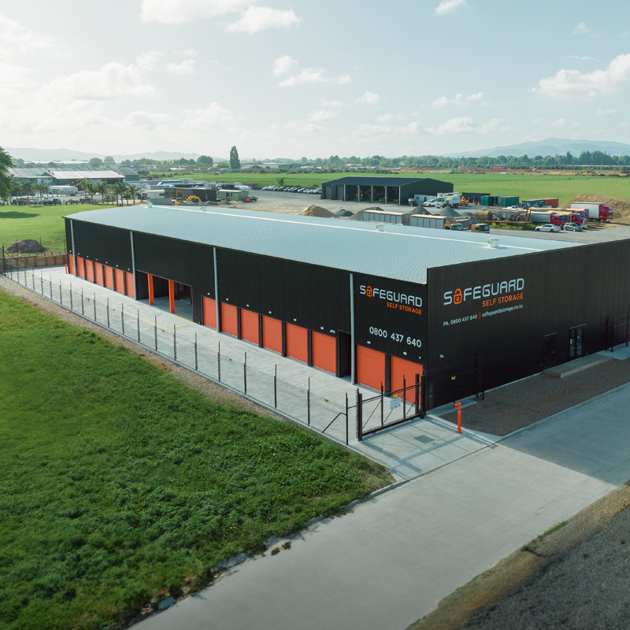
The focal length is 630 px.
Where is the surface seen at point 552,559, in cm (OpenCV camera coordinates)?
(653, 672, 1728)

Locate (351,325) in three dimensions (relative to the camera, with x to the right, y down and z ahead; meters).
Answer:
(1.85, 0.54, 31.69)

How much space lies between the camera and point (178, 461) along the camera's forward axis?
2272cm

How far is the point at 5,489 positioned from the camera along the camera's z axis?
66.6 ft

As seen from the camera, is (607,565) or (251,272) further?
(251,272)

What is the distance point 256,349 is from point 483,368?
46.7 ft

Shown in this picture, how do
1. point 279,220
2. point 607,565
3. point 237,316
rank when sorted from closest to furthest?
point 607,565
point 237,316
point 279,220

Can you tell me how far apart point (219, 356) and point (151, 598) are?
59.9ft

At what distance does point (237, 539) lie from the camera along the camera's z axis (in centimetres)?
1797

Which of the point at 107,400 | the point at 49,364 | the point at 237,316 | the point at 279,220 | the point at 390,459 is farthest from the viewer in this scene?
the point at 279,220

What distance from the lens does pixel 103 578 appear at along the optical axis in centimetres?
1614

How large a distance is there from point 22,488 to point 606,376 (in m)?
27.7

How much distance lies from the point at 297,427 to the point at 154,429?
18.9 feet

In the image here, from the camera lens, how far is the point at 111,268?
5628cm

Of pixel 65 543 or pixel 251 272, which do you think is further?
pixel 251 272

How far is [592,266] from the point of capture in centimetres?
3497

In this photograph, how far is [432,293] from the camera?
27.5 metres

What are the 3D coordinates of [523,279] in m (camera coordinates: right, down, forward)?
(10.30, -1.73, 31.08)

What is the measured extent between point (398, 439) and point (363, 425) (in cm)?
176

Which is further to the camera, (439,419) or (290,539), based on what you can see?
(439,419)

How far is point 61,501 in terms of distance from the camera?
19734 millimetres

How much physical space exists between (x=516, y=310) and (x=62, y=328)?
28757mm

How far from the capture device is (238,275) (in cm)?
3991
